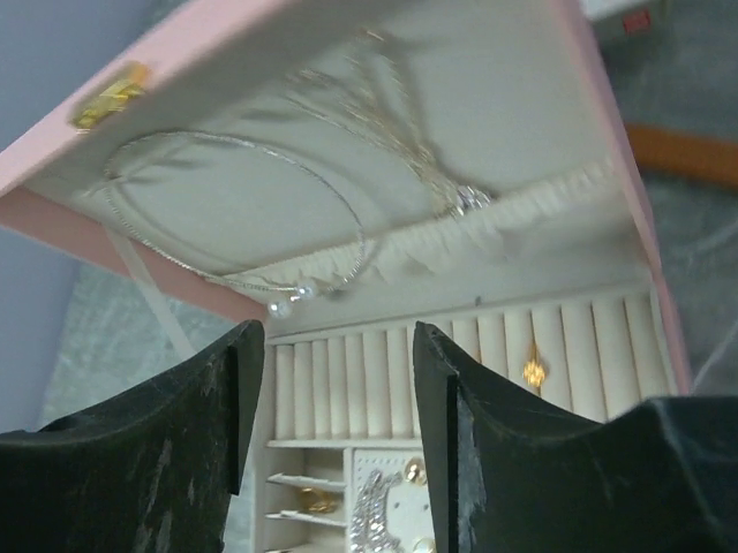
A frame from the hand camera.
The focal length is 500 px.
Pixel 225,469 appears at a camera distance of 10.6 cm.
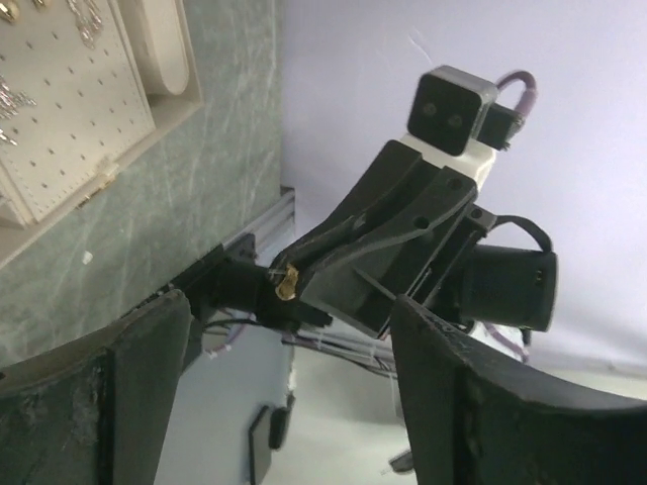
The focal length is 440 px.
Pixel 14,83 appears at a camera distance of 18.5 cm.
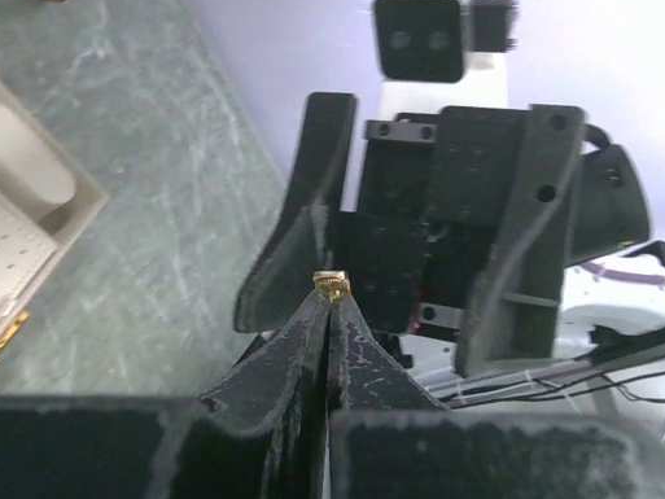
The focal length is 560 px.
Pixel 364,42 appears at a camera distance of 70.9 cm.
